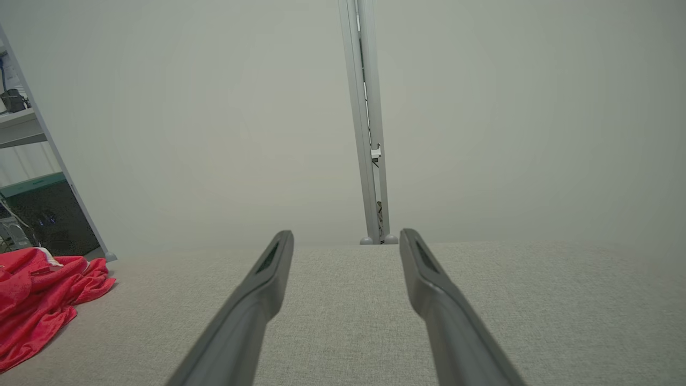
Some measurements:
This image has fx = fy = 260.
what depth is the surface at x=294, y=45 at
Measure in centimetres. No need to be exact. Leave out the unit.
61
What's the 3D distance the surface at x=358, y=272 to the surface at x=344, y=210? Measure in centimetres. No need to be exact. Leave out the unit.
37
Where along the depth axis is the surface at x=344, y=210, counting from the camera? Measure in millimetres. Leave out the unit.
742
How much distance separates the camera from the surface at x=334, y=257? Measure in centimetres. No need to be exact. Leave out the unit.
44
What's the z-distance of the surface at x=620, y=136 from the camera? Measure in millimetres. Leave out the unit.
563
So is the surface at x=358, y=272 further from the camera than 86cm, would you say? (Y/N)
N
